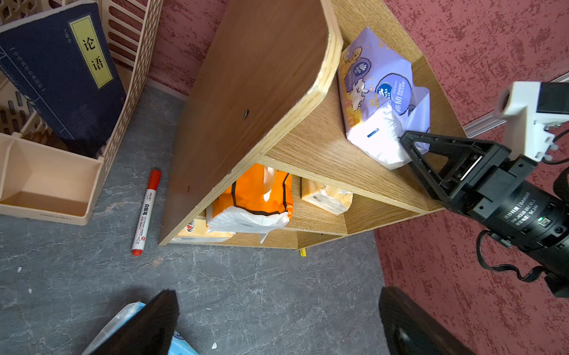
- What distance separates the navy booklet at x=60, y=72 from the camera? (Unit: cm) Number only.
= 26.9
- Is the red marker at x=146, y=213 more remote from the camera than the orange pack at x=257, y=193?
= Yes.
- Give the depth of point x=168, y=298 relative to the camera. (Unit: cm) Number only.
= 8.7
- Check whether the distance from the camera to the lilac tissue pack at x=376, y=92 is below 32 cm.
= Yes.
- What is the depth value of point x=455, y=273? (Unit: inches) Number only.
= 25.9
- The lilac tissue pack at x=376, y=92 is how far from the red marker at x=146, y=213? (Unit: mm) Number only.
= 389
